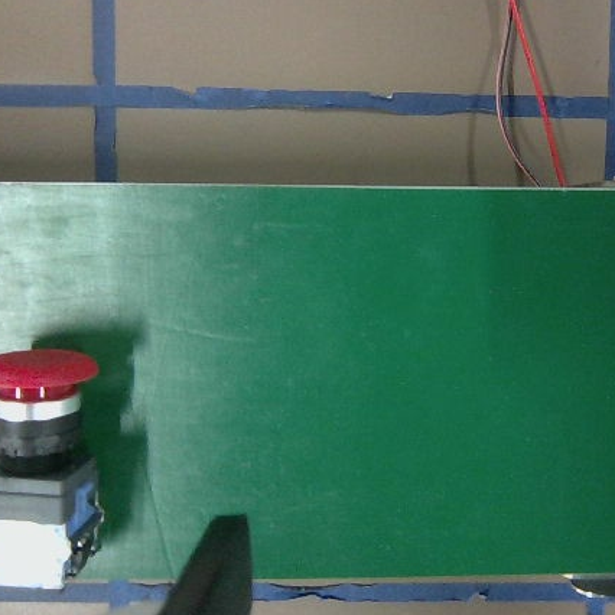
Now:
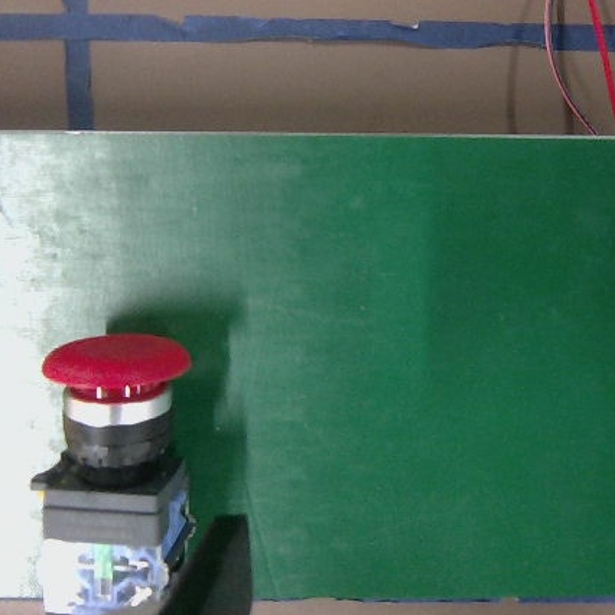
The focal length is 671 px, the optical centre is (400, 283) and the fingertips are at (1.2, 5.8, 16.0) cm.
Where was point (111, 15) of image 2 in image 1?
[135, 86]
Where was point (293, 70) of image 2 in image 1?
[287, 132]
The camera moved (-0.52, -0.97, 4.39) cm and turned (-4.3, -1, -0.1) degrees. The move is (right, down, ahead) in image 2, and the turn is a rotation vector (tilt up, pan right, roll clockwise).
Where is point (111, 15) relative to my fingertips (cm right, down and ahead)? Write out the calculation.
In image 1: (135, 86)
Lens distortion: small
Corrected for the turn = (135, 86) rotated by (4.3, 1, 0.1) degrees = (142, 31)
Disparity in x = 142 - 111 = 31 px
Pixels from centre = 142 - 400 = -258 px
Depth = (focal length * move right - pixels from centre * move ahead) / disparity = (671 * (-0.52) - (-258) * 4.39) / 31 = (-348.92 - (-1132.62)) / 31 = 783.7 / 31 = 25.3 cm
Right of the camera = (x - centre x) * depth / focal length = (111 - 400) * 25.3 / 671 = -10.9 cm
Down from the camera = (y - centre y) * depth / focal length = (15 - 283) * 25.3 / 671 = -10.1 cm
From the fingertips = (right, down, depth) - fingertips = (-10.9, -10.1, 25.3) - (1.2, 5.8, 16.0) = (-12.1, -15.9, 9.3) cm
Between the fingers? no
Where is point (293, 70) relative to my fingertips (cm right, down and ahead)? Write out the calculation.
In image 1: (287, 132)
Lens distortion: small
Corrected for the turn = (287, 132) rotated by (4.3, 1, 0.1) degrees = (297, 78)
Disparity in y = 78 - 70 = 8 px, too small to triangulate
Depth ~ 26.0 cm
Right of the camera = (x - centre x) * depth / focal length = (293 - 400) * 26.0 / 671 = -4.1 cm
Down from the camera = (y - centre y) * depth / focal length = (70 - 283) * 26.0 / 671 = -8.3 cm
From the fingertips = (right, down, depth) - fingertips = (-4.1, -8.3, 26.0) - (1.2, 5.8, 16.0) = (-5.3, -14.1, 10.0) cm
Between the fingers? no
